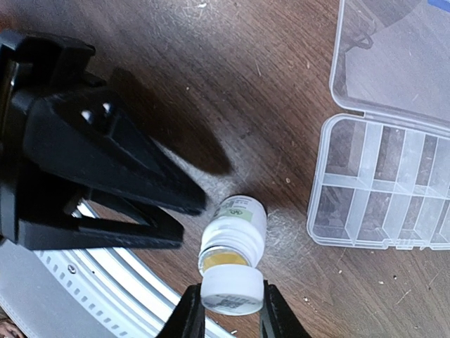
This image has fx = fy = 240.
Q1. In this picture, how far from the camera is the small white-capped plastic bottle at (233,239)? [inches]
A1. About 3.8 inches

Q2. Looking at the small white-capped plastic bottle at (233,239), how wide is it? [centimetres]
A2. About 2.7 centimetres

